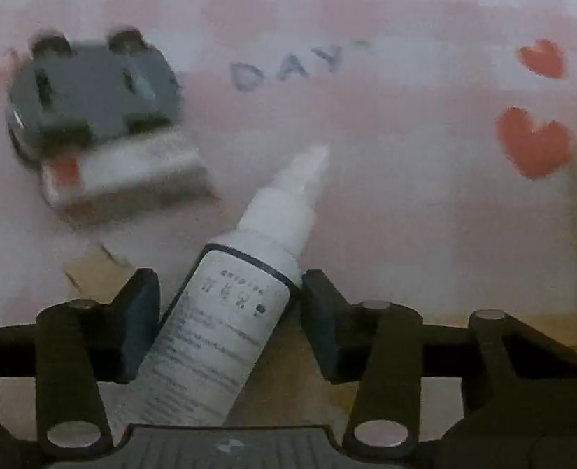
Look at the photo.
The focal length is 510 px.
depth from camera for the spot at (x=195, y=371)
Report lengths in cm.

12.4

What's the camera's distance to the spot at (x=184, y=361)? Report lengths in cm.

12.5

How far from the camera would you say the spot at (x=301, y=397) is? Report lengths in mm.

163

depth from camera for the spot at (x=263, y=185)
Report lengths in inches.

7.6

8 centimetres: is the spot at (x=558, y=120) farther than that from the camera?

yep

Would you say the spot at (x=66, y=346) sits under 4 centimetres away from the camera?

nope

